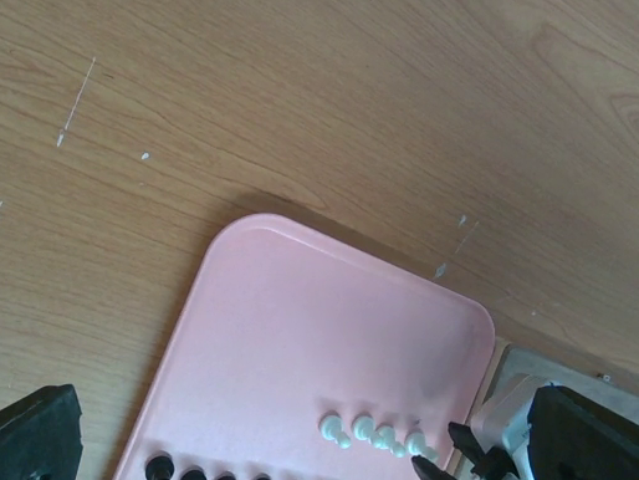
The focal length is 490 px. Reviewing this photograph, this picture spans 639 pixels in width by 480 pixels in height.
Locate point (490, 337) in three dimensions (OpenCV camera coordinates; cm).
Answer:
(12.2, 7.0, 35.0)

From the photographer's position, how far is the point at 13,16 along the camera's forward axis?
0.704ft

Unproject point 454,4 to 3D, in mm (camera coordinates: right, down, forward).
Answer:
(86, -151, 313)

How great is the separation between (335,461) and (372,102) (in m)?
0.233

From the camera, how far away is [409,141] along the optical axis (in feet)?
1.027

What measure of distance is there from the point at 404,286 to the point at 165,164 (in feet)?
0.556

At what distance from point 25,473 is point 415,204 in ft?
0.907

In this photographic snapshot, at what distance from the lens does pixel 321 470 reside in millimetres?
317

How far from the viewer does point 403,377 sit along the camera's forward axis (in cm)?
33.4

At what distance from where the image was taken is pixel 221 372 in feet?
0.913

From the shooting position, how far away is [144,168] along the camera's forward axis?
0.813 feet

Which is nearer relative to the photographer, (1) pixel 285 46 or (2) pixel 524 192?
(1) pixel 285 46

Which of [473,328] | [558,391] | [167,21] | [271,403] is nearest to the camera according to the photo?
[558,391]

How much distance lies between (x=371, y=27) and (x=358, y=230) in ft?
0.400

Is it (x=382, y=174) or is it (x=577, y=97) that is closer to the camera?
(x=382, y=174)

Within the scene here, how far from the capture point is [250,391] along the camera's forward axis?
0.288 m

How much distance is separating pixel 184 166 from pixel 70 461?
18.7 centimetres

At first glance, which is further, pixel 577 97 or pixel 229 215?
pixel 577 97

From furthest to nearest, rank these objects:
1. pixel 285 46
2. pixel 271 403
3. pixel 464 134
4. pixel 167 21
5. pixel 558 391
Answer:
1. pixel 464 134
2. pixel 271 403
3. pixel 285 46
4. pixel 167 21
5. pixel 558 391

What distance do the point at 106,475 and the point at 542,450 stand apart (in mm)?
250

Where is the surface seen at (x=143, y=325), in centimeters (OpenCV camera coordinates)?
(-9.5, 4.6, 25.9)

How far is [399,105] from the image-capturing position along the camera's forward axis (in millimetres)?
306

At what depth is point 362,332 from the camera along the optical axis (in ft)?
1.035
